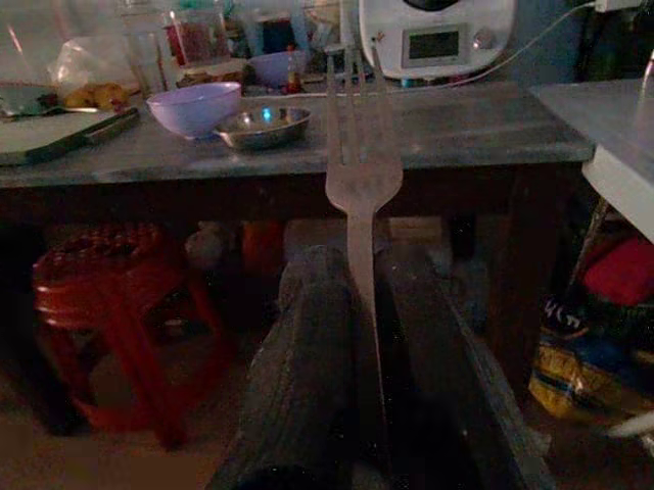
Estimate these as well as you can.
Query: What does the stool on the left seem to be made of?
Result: The stool seems to be made of plastic.
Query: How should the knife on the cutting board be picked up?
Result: By its handle, away from the blade.
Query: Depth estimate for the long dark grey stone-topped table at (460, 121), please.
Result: Around 51.3 cm
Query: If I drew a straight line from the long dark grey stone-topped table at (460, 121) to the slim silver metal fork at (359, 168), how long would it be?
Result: Around 44.8 cm
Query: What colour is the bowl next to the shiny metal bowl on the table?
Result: Light purple.
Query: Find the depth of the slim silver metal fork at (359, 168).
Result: Around 11.5 cm
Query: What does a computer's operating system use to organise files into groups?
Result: Folders, also called directories.
